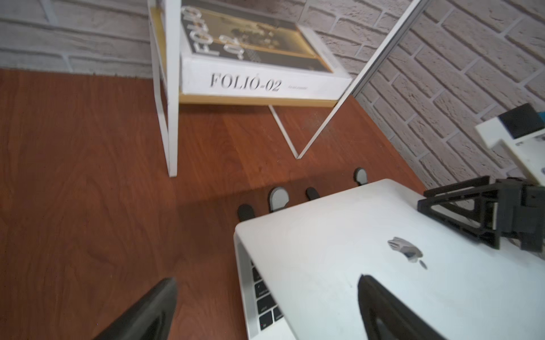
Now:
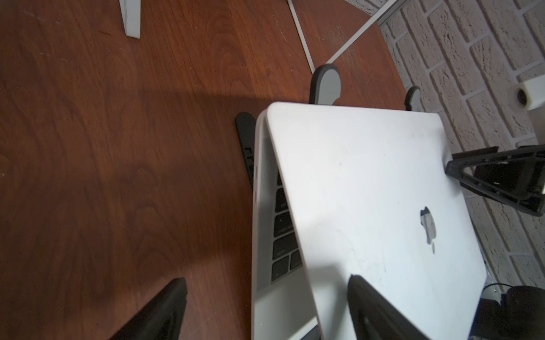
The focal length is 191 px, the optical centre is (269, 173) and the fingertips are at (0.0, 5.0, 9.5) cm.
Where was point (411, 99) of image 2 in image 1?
[357, 177]
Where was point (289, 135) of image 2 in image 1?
[253, 238]
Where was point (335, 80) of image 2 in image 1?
[282, 195]
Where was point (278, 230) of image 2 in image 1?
[258, 293]
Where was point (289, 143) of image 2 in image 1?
[254, 242]
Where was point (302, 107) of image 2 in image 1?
[260, 218]
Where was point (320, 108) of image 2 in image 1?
[275, 213]
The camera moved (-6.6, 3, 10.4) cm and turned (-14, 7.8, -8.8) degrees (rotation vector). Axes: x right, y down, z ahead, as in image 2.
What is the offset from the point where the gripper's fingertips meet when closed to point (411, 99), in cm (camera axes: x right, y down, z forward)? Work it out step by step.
Match in image 1: (357, 177)
Lens distortion: small
Without the rotation = (357, 177) rotated by (14, -7.8, 8.8) degrees = (330, 142)
Disparity in x = 330 − 411 = -81 px
Pixels from centre = 330 − 269 = 61 px
Depth = (focal length × move right − pixels from centre × move ahead) / disparity = (191 × (-6.6) − 61 × 10.4) / (-81) = (-1260.6 − 634.4) / (-81) = -1895 / (-81) = 23.4 cm
Right of the camera ≈ 17.5 cm
Down from the camera ≈ -8.6 cm
Offset = (right, down, depth) − fingertips = (17.5, -8.6, 23.4) − (0.0, 5.0, 9.5) = (17.5, -13.6, 13.9) cm
Would closing now pinch that exact spot? no
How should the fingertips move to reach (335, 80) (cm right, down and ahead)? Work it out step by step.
Match in image 1: (282, 195)
Lens distortion: small
Without the rotation = (282, 195) rotated by (14, -7.8, 8.8) degrees = (256, 148)
Disparity in x = 256 − 335 = -79 px
Pixels from centre = 256 − 269 = -13 px
Depth = (focal length × move right − pixels from centre × move ahead) / disparity = (191 × (-6.6) − (-13) × 10.4) / (-79) = (-1260.6 − (-135.2)) / (-79) = -1125.4 / (-79) = 14.2 cm
Right of the camera ≈ 5.0 cm
Down from the camera ≈ -6.5 cm
Offset = (right, down, depth) − fingertips = (5.0, -6.5, 14.2) − (0.0, 5.0, 9.5) = (5.0, -11.5, 4.7) cm
Would closing now pinch that exact spot? no
